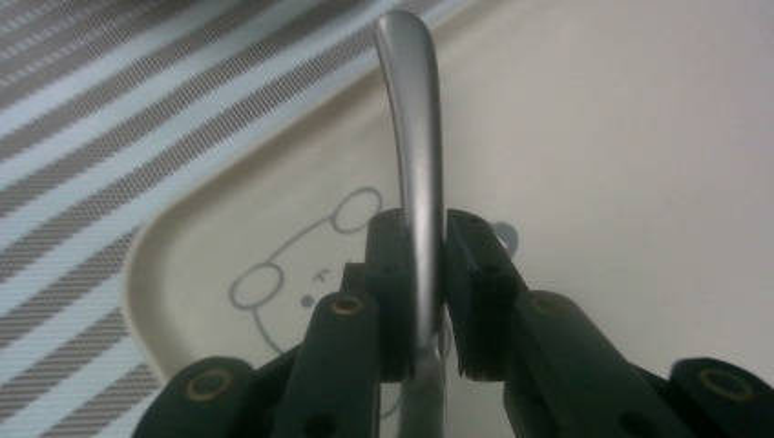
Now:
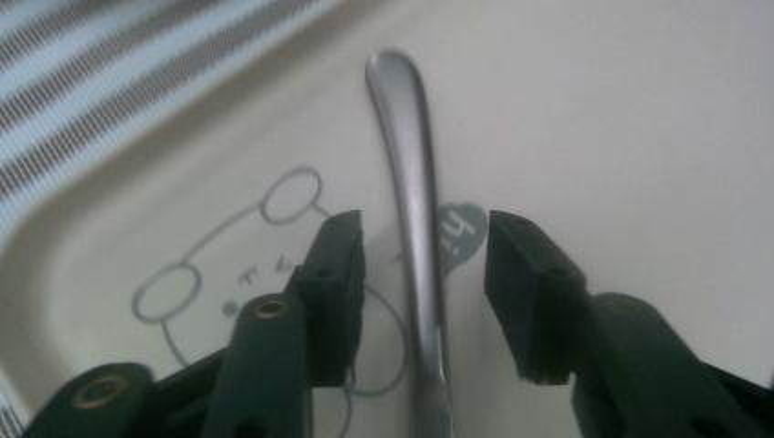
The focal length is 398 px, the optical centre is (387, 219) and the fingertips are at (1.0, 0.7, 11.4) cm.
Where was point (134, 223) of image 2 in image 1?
[230, 228]
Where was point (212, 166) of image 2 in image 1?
[293, 183]
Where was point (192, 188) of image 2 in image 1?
[276, 201]
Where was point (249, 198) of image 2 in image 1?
[322, 211]
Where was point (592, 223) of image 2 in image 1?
[601, 242]
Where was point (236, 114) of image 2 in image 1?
[313, 140]
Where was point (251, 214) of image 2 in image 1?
[323, 224]
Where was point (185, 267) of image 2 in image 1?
[270, 265]
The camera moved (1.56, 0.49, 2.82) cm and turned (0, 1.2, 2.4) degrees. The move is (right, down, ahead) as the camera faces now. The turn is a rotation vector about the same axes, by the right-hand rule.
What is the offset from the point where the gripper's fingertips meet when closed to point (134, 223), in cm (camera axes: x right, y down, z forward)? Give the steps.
In image 1: (230, 228)
Lens distortion: small
Corrected for the turn = (230, 228) rotated by (0, -1.2, -2.4) degrees = (221, 235)
Parallax in x = 221 − 134 = 87 px
Pixels from centre = 221 − 387 = -166 px
Depth = (focal length × move right − pixels from centre × move ahead) / parallax = (398 × 1.56 − (-166) × 2.82) / 87 = (620.88 − (-468.12)) / 87 = 1089 / 87 = 12.5 cm
Right of the camera = (x − centre x) × depth / focal length = (134 − 387) × 12.5 / 398 = -7.9 cm
Down from the camera = (y − centre y) × depth / focal length = (223 − 219) × 12.5 / 398 = 0.1 cm
From the fingertips = (right, down, depth) − fingertips = (-7.9, 0.1, 12.5) − (1.0, 0.7, 11.4) = (-8.9, -0.6, 1.1) cm
Between the fingers? no
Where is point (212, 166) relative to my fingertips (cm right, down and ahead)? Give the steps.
In image 1: (293, 183)
Lens distortion: small
Corrected for the turn = (293, 183) rotated by (0, -1.2, -2.4) degrees = (283, 187)
Parallax in x = 283 − 212 = 71 px
Pixels from centre = 283 − 387 = -104 px
Depth = (focal length × move right − pixels from centre × move ahead) / parallax = (398 × 1.56 − (-104) × 2.82) / 71 = (620.88 − (-293.28)) / 71 = 914.16 / 71 = 12.9 cm
Right of the camera = (x − centre x) × depth / focal length = (212 − 387) × 12.9 / 398 = -5.7 cm
Down from the camera = (y − centre y) × depth / focal length = (166 − 219) × 12.9 / 398 = -1.7 cm
From the fingertips = (right, down, depth) − fingertips = (-5.7, -1.7, 12.9) − (1.0, 0.7, 11.4) = (-6.7, -2.4, 1.5) cm
Between the fingers? no
